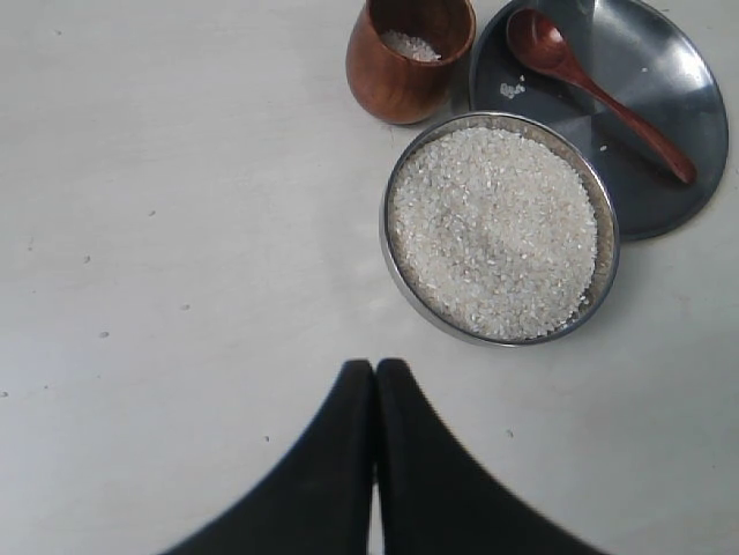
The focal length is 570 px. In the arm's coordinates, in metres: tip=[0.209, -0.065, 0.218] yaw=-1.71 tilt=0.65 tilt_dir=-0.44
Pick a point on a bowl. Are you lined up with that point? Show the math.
Bowl: at (387, 231)
Spot straight below the gripper: (286, 401)
Gap right in the image ~ 0.045 m
Gap up in the image ~ 0.087 m
Image right, in the arm's axes = (cos(yaw), sin(yaw)) = (cos(-1.71), sin(-1.71)) = (-0.139, -0.990)
Image up, in the arm's axes = (-sin(yaw), cos(yaw)) = (0.990, -0.139)
Move = gap right * image right + gap up * image up = 0.045 * (-0.139, -0.990) + 0.087 * (0.990, -0.139) = (0.080, -0.057) m
Target = tip + move = (0.209, -0.065) + (0.080, -0.057) = (0.289, -0.122) m
Length of the move = sqrt(0.080**2 + (-0.057)**2) = 0.098 m
Lined up (within 0.02 m)? 0.098 >= 0.02, so no
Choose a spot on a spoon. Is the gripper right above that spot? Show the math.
Spoon: at (637, 125)
Spot straight below the gripper: (286, 401)
Gap right in the image ~ 0.244 m
Gap up in the image ~ 0.195 m
Image right, in the arm's axes = (cos(yaw), sin(yaw)) = (cos(-1.71), sin(-1.71)) = (-0.139, -0.990)
Image up, in the arm's axes = (-sin(yaw), cos(yaw)) = (0.990, -0.139)
Move = gap right * image right + gap up * image up = 0.244 * (-0.139, -0.990) + 0.195 * (0.990, -0.139) = (0.159, -0.269) m
Target = tip + move = (0.209, -0.065) + (0.159, -0.269) = (0.368, -0.334) m
Length of the move = sqrt(0.159**2 + (-0.269)**2) = 0.312 m
Lined up (within 0.02 m)? 0.312 >= 0.02, so no
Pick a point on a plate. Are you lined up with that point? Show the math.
Plate: at (664, 69)
Spot straight below the gripper: (286, 401)
Gap right in the image ~ 0.280 m
Gap up in the image ~ 0.248 m
Image right, in the arm's axes = (cos(yaw), sin(yaw)) = (cos(-1.71), sin(-1.71)) = (-0.139, -0.990)
Image up, in the arm's axes = (-sin(yaw), cos(yaw)) = (0.990, -0.139)
Move = gap right * image right + gap up * image up = 0.280 * (-0.139, -0.990) + 0.248 * (0.990, -0.139) = (0.207, -0.312) m
Target = tip + move = (0.209, -0.065) + (0.207, -0.312) = (0.416, -0.377) m
Length of the move = sqrt(0.207**2 + (-0.312)**2) = 0.374 m
Lined up (within 0.02 m)? 0.374 >= 0.02, so no
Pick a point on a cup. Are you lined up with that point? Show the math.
Cup: at (393, 87)
Spot straight below the gripper: (286, 401)
Gap right in the image ~ 0.052 m
Gap up in the image ~ 0.181 m
Image right, in the arm's axes = (cos(yaw), sin(yaw)) = (cos(-1.71), sin(-1.71)) = (-0.139, -0.990)
Image up, in the arm's axes = (-sin(yaw), cos(yaw)) = (0.990, -0.139)
Move = gap right * image right + gap up * image up = 0.052 * (-0.139, -0.990) + 0.181 * (0.990, -0.139) = (0.172, -0.077) m
Target = tip + move = (0.209, -0.065) + (0.172, -0.077) = (0.381, -0.142) m
Length of the move = sqrt(0.172**2 + (-0.077)**2) = 0.188 m
Lined up (within 0.02 m)? 0.188 >= 0.02, so no
